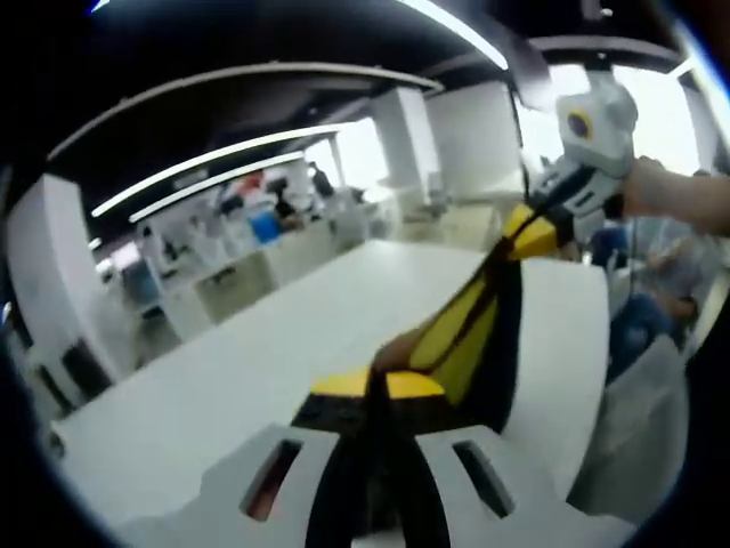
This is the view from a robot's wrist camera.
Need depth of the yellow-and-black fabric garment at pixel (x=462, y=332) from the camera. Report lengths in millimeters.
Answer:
About 165 mm
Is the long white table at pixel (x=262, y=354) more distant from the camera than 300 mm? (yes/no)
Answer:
Yes
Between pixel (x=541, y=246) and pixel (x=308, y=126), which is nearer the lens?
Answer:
Pixel (x=541, y=246)
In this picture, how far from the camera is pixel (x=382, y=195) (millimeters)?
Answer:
About 3401 mm
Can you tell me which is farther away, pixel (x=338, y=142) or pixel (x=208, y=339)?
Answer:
Pixel (x=338, y=142)
